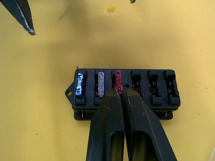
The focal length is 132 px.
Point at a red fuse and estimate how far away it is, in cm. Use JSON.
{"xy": [117, 79], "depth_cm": 10.8}
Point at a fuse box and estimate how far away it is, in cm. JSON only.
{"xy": [127, 78], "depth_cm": 12.2}
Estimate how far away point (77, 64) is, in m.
0.145
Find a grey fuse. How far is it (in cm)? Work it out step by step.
Position in the image: (101, 84)
Edge pixels: (100, 72), (100, 97)
Apparent span = 97 - 72 = 25 px
Actual span: about 2.2 cm
Depth = focal length * actual span / apparent span = 132 * 2.2 / 25 = 11.6 cm
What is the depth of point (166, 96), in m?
0.116
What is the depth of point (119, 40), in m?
0.160
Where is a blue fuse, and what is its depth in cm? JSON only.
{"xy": [79, 84], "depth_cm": 11.3}
